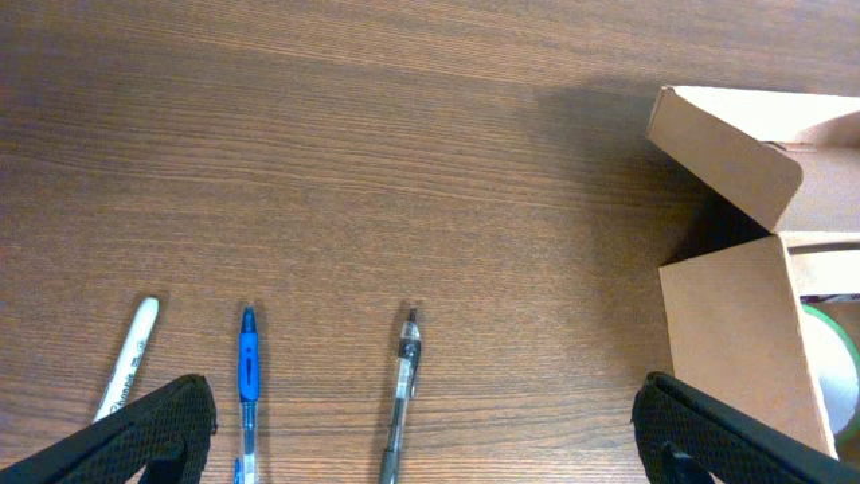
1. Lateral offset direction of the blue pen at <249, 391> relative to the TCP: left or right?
left
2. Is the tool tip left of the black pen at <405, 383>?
no
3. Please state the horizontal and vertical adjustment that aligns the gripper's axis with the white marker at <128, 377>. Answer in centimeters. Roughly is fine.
The gripper should go 18 cm to the left and 11 cm down.
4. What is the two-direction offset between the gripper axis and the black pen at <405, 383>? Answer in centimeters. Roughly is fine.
The in-plane displacement from the gripper axis to the black pen at <405, 383> amounts to 2 cm to the left and 13 cm down.
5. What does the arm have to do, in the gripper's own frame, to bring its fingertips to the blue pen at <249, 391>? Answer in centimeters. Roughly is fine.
Measured from the fingertips in the end effector's frame, the blue pen at <249, 391> lies 11 cm to the left, 12 cm down and 12 cm forward.
